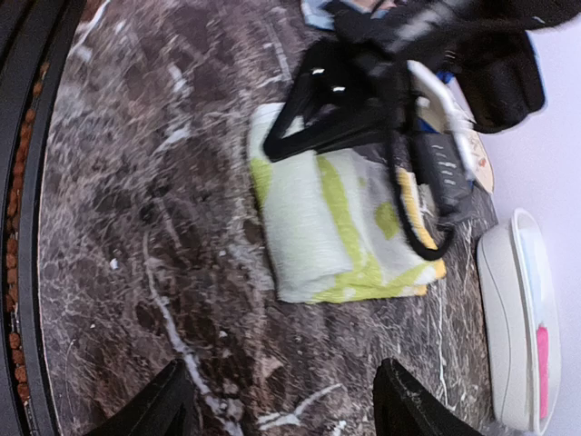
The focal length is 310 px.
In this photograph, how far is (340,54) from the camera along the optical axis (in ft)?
0.555

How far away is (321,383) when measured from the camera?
19.1cm

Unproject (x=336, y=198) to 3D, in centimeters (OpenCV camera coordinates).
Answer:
(4.0, -1.5, 22.7)

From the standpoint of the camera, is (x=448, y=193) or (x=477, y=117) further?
(x=477, y=117)

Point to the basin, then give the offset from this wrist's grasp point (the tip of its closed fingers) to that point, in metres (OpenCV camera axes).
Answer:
(508,318), offset (0.303, 0.081, 0.232)

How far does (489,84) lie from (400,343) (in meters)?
0.225

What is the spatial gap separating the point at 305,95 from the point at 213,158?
73 mm

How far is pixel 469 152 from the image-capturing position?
138 millimetres

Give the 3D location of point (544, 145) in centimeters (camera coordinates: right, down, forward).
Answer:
(54.5, -15.1, 47.5)

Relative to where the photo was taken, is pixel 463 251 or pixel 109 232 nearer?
pixel 109 232

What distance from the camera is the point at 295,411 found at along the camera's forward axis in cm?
17.3

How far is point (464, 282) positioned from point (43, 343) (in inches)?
17.09

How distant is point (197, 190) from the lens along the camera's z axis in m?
0.186

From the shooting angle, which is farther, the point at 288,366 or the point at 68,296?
the point at 288,366

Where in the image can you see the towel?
(336, 228)

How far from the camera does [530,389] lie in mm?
274

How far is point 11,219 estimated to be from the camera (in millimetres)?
116

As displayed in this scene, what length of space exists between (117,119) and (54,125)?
0.133 feet

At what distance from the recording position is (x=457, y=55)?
0.171 m
